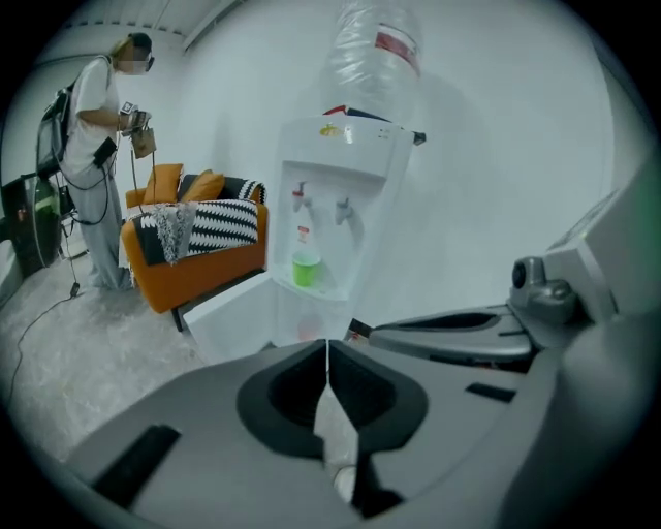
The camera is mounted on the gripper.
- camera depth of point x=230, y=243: 63.0 centimeters.
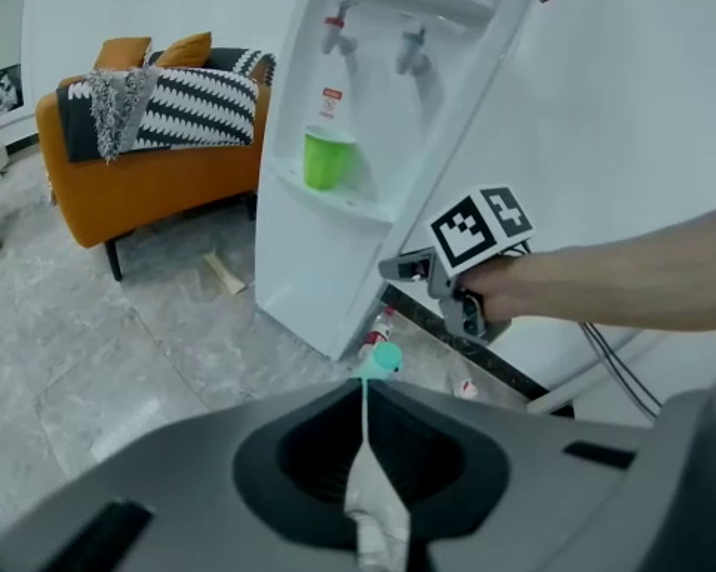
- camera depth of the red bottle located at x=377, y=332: 66.7 centimeters.
